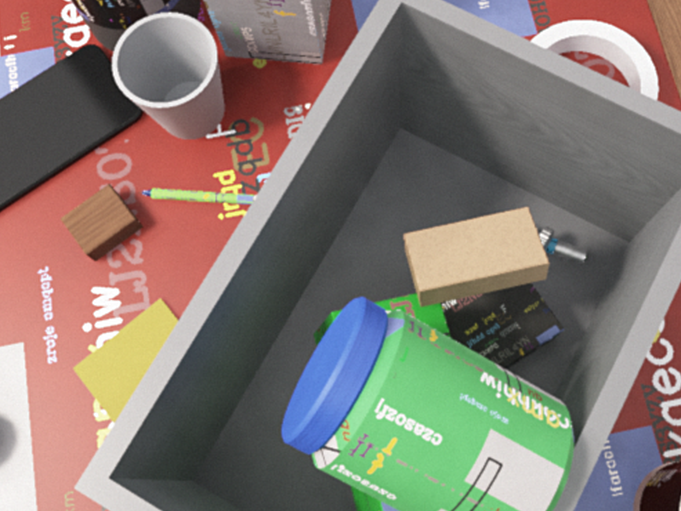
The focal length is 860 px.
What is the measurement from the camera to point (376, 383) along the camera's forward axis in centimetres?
35.7

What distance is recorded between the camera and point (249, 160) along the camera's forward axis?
614mm

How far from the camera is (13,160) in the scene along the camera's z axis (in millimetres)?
617

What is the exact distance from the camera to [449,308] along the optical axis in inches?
21.50

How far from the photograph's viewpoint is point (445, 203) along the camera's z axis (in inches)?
23.35

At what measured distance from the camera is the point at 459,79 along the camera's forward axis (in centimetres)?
49.4

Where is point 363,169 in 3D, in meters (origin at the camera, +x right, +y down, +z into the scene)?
(0.016, -0.057, 0.566)

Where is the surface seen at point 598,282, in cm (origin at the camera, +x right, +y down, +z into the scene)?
(17.4, 1.8, 57.2)

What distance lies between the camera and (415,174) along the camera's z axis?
600mm

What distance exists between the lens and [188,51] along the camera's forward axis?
23.42 inches

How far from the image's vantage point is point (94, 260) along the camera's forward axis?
598 mm

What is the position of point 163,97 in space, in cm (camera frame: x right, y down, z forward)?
(-12.8, -11.5, 62.5)
